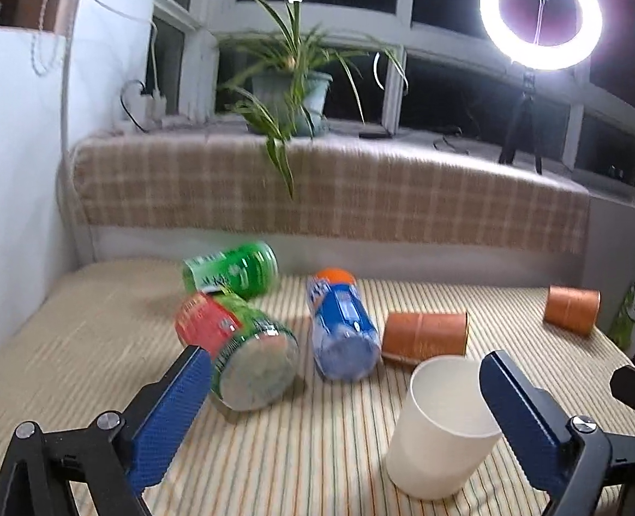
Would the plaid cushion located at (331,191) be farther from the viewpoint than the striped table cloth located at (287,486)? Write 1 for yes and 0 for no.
1

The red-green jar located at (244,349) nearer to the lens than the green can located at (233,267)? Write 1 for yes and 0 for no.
1

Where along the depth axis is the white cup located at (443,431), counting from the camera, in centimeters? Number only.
16.1

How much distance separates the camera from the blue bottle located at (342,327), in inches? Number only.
11.9

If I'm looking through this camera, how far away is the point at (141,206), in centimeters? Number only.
48.0

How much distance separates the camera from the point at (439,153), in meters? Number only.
0.545

